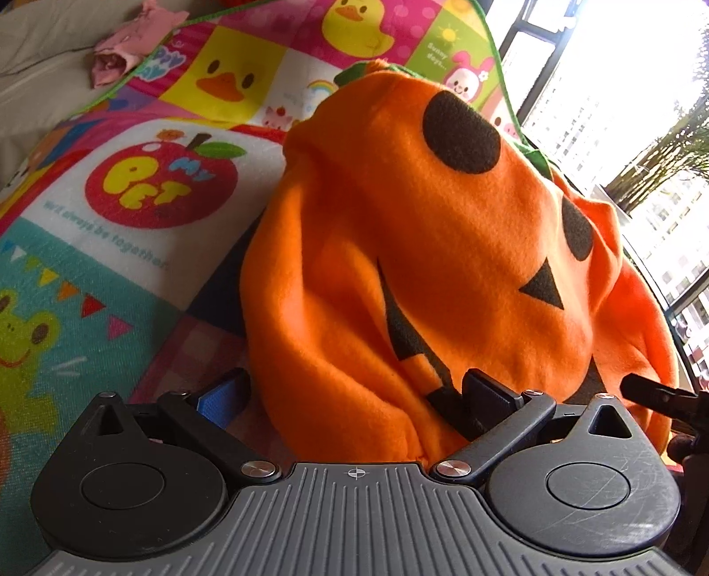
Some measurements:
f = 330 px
Who is nearer to the camera, the colourful play mat at (132, 186) or the pink garment at (119, 58)? Answer: The colourful play mat.
Which one is closer to the lens, the orange fleece pumpkin costume at (443, 247) or the surface at (149, 407), in this image? Answer: The surface at (149, 407).
What's the range from the camera to the surface at (495, 55)? Answer: 457 mm.
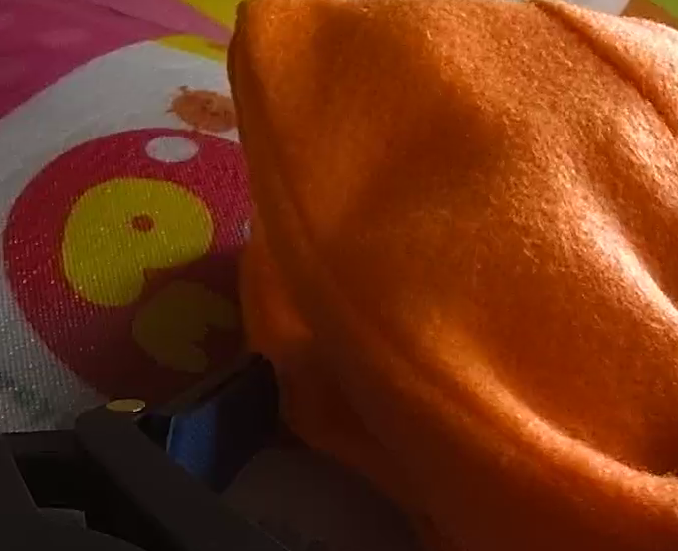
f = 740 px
Which one is closer to the lens, the surface at (80, 448) or the surface at (412, 325), in this image? Answer: The surface at (80, 448).
What's the range from the camera to the bunched orange fleece garment at (519, 242)? Answer: 114 mm.
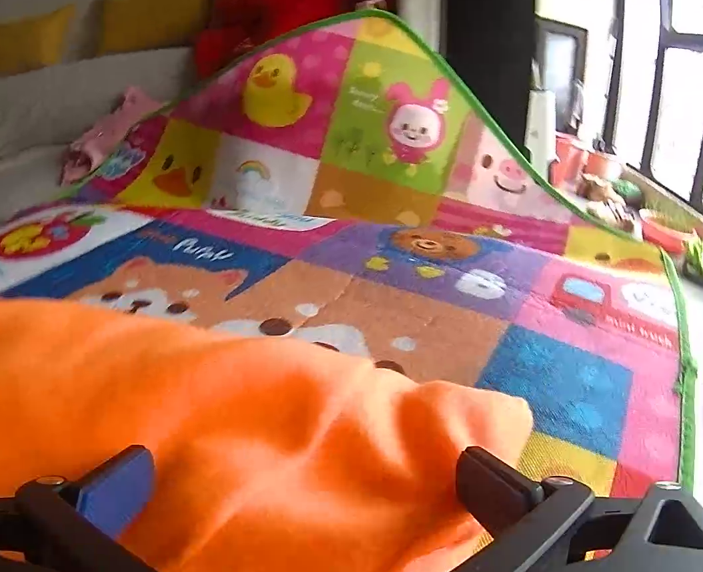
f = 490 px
Which one is closer to the lens, the surface at (79, 176) or the surface at (399, 37), in this image? Answer: The surface at (399, 37).
What's the range from the camera to the surface at (685, 330)? Answer: 355 mm.
